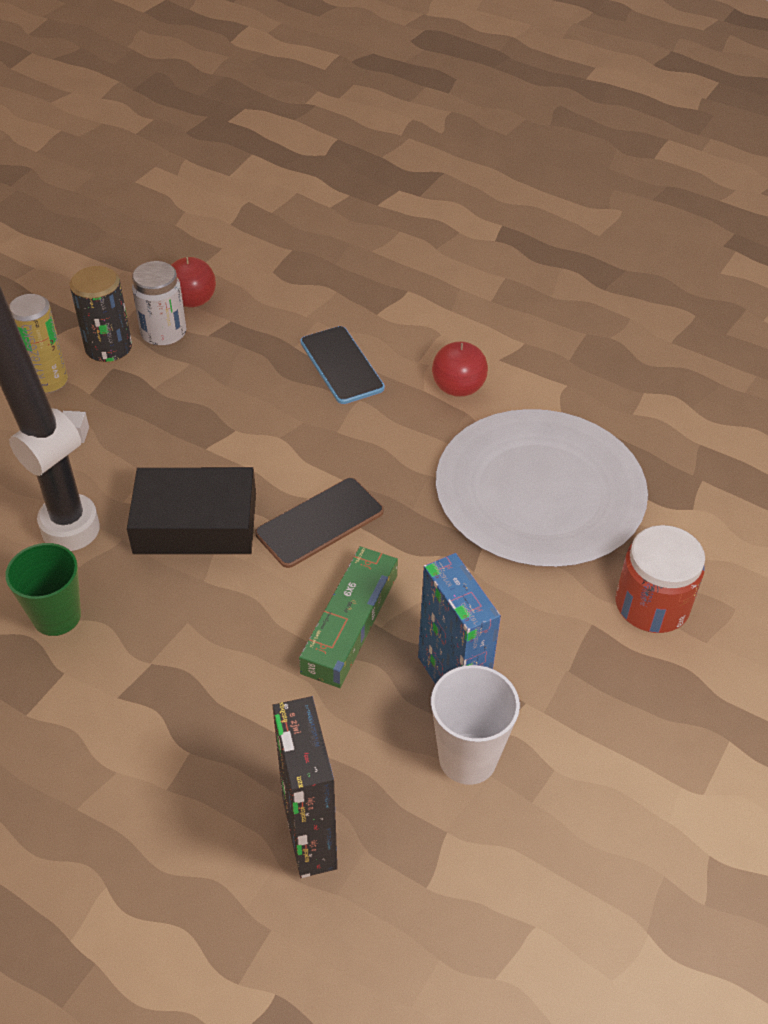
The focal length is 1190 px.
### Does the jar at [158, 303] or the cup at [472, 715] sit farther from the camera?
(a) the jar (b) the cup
(a) the jar

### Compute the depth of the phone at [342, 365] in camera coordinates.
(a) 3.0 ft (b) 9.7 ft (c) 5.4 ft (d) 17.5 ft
(c) 5.4 ft

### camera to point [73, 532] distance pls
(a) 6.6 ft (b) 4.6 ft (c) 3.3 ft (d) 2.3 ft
(b) 4.6 ft

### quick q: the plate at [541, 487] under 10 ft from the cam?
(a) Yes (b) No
(a) Yes

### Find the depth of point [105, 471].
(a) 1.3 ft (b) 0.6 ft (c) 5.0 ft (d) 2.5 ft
(c) 5.0 ft

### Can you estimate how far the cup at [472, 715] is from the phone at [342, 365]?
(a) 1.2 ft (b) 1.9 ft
(b) 1.9 ft

